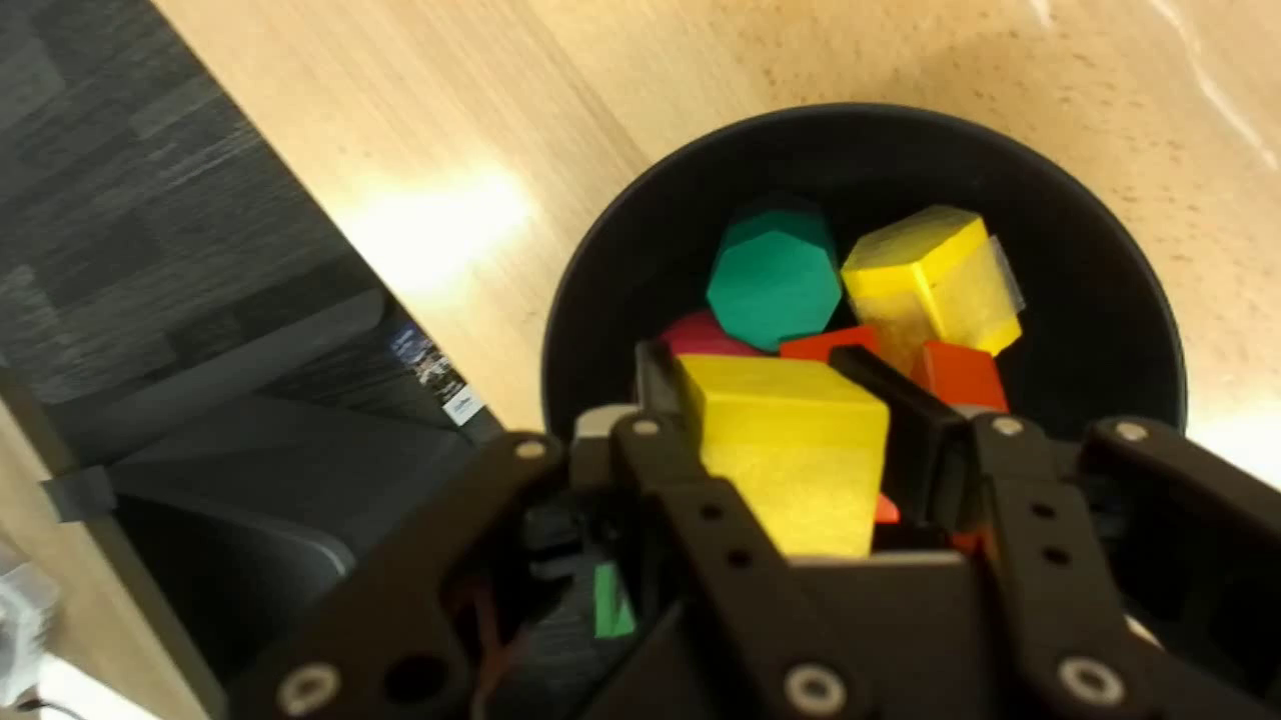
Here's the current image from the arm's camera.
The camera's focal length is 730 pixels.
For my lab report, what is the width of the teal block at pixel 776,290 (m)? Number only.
0.042
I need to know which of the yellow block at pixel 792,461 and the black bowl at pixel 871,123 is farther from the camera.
black bowl
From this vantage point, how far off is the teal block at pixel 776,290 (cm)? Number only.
22.4
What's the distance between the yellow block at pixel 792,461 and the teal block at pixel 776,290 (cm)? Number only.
9.1
